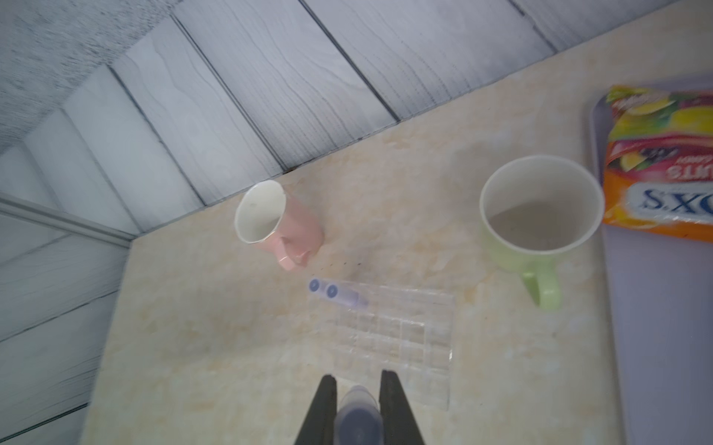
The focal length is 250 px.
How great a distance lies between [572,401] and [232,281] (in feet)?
1.59

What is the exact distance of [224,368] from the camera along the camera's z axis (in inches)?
15.85

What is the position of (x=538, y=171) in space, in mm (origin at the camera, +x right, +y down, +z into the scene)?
(166, -55, 223)

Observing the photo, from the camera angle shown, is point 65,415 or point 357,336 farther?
point 65,415

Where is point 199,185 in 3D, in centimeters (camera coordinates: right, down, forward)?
(-32.4, -10.2, 52.9)

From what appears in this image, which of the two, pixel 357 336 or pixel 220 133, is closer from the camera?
pixel 357 336

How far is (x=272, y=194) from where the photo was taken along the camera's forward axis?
348 mm

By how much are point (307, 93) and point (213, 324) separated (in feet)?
1.30

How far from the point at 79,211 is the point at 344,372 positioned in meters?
0.68

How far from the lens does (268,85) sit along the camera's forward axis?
14.59 inches

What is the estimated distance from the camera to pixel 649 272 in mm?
231

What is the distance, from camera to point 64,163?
45.0 centimetres

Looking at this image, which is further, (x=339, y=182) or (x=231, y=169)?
(x=231, y=169)

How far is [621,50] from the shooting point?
12.13 inches

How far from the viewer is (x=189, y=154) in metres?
0.46

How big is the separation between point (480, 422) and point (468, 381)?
3.4 cm

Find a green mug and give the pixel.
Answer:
[539, 215]

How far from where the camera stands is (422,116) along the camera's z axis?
15.64 inches
